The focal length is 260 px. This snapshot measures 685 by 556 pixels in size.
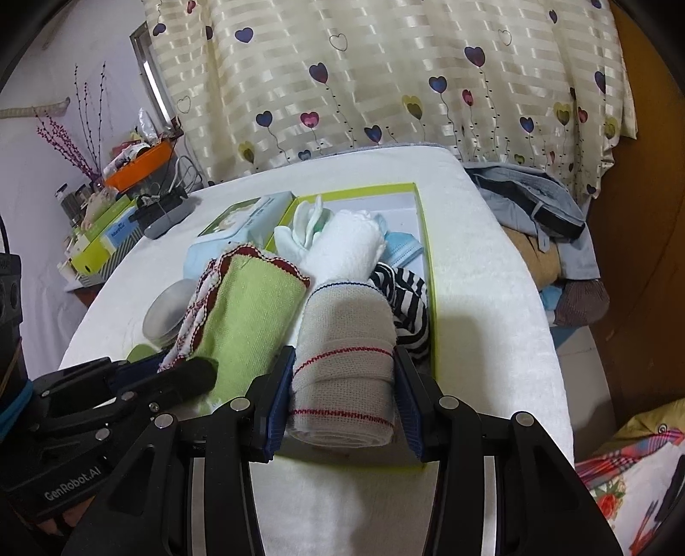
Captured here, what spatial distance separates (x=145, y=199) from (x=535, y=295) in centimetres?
72.4

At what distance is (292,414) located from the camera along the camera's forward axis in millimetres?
90

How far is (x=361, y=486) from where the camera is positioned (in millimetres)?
123

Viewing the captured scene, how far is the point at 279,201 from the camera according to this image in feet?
0.943

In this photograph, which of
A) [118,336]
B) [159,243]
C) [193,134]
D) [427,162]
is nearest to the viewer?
[118,336]

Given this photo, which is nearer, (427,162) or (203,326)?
(203,326)

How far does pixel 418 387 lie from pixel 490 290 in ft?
0.485

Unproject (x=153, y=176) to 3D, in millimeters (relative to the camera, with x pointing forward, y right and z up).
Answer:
(691, -657, 386)

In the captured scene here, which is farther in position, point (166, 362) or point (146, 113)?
point (146, 113)

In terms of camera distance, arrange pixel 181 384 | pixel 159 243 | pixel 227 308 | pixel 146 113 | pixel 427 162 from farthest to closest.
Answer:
pixel 146 113, pixel 159 243, pixel 427 162, pixel 227 308, pixel 181 384

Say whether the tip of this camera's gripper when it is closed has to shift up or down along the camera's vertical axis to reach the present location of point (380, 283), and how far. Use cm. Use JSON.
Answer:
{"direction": "up", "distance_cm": 3.9}

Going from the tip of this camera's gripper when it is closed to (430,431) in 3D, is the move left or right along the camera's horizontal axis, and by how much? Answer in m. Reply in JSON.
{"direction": "right", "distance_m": 0.026}

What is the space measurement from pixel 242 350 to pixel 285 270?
47 mm

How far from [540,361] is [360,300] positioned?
142 mm

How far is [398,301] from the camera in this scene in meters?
0.158

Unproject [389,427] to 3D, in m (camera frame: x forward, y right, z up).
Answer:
(0.088, 0.018, -0.053)

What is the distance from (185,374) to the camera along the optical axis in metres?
0.104

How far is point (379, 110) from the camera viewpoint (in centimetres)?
55.6

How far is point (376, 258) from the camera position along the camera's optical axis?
0.174 m

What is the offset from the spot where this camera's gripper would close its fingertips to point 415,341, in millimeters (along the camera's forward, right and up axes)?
(14, 41, 6)

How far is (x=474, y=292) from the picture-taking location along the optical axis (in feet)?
0.645

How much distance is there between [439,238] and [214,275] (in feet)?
0.700

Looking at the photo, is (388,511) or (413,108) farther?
(413,108)

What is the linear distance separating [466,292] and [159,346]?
25.3 centimetres

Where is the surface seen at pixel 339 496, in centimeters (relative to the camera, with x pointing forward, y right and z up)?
(12.0, -0.1, -12.5)

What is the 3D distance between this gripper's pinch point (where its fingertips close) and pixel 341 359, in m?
0.036

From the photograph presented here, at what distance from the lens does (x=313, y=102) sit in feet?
1.910
